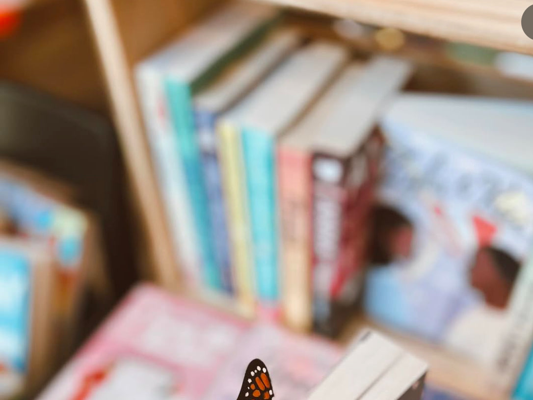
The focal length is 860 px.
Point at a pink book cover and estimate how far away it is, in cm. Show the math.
Position in the image: (297, 236)
Edges: (292, 148), (298, 329)
Size in the image = √((298 − 292)² + (329 − 148)²) = 181 px
Real size ≈ 14.7 cm
Distance = focal length × real size / size in the image = 860 × 14.7 / 181 = 69.8 cm
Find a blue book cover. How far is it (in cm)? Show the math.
Position in the image: (450, 243)
Edges: (443, 141), (455, 350)
Size in the image = √((455 − 443)² + (350 − 141)²) = 209 px
Real size ≈ 17.1 cm
Distance = focal length × real size / size in the image = 860 × 17.1 / 209 = 70.4 cm
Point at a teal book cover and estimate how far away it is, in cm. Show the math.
Position in the image: (193, 176)
Edges: (174, 80), (215, 290)
Size in the image = √((215 − 174)² + (290 − 80)²) = 214 px
Real size ≈ 17.8 cm
Distance = focal length × real size / size in the image = 860 × 17.8 / 214 = 71.5 cm
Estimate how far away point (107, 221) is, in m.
0.795
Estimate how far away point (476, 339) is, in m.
0.755
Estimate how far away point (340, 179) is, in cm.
64.4
